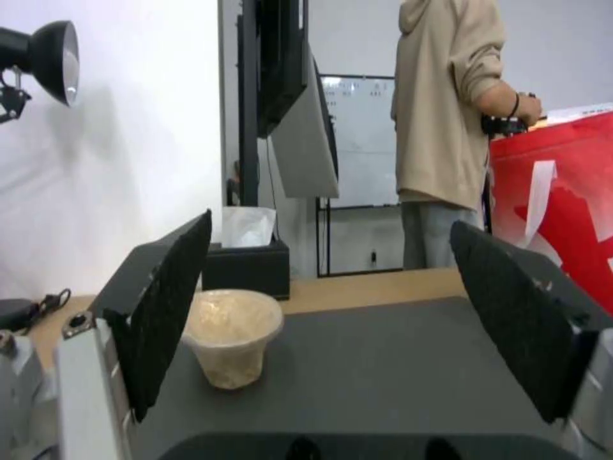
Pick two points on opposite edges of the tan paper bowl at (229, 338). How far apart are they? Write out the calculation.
Physical size: about 15.0 cm
Opposite edges: (215, 386), (244, 290)
Apparent size = sqrt((244 - 215)^2 + (386 - 290)^2) = 100 px
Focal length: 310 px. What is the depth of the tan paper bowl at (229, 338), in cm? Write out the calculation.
Distance = focal length * physical size / apparent size = 310 * 15.0 / 100 = 46.5 cm
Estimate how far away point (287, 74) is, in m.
0.852
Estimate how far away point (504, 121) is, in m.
1.110
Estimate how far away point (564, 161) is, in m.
0.470
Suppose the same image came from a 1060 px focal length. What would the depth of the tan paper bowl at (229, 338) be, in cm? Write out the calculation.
Distance = focal length * physical size / apparent size = 1060 * 15.0 / 100 = 159.0 cm
